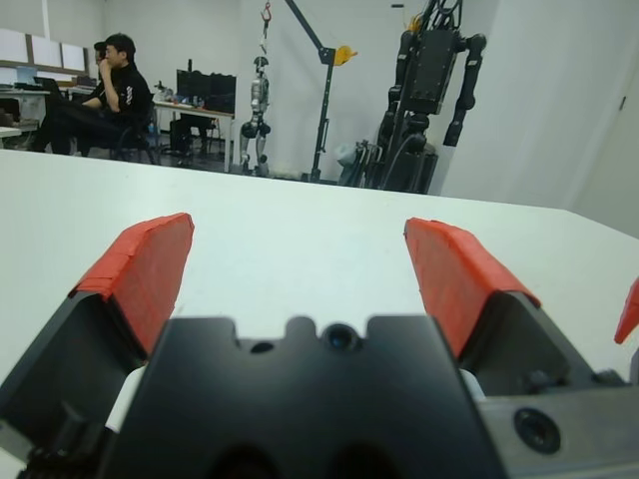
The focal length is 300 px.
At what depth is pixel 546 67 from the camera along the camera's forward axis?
2.160m

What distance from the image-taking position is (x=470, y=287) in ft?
0.260

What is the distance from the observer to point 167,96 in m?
3.083

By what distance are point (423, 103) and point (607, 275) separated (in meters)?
1.340

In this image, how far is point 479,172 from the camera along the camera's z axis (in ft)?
8.118

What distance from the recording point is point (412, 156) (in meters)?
1.698

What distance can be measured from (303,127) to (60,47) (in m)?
3.194

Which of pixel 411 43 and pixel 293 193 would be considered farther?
pixel 411 43

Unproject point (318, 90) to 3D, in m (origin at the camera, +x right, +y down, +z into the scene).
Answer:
(0.145, -1.331, 2.488)

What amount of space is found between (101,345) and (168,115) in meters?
3.621

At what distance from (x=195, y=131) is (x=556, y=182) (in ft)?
11.230

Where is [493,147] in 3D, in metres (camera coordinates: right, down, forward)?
(1.544, -0.830, 2.395)

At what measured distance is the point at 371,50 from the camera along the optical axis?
2.469 meters

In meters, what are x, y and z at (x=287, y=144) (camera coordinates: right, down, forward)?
(-0.120, -0.950, 2.672)

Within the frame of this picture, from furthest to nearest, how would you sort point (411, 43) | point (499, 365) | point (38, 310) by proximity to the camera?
point (411, 43) → point (38, 310) → point (499, 365)

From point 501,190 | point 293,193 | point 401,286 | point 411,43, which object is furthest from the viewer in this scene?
point 501,190

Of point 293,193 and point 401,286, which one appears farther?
point 293,193

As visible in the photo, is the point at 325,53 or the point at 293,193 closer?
the point at 293,193

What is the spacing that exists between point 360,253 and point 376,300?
10.8 centimetres

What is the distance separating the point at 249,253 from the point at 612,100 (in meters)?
3.359

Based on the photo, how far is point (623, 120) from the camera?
2.250 meters

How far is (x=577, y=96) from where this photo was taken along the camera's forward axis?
7.333 feet

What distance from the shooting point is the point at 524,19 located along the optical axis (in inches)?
80.72
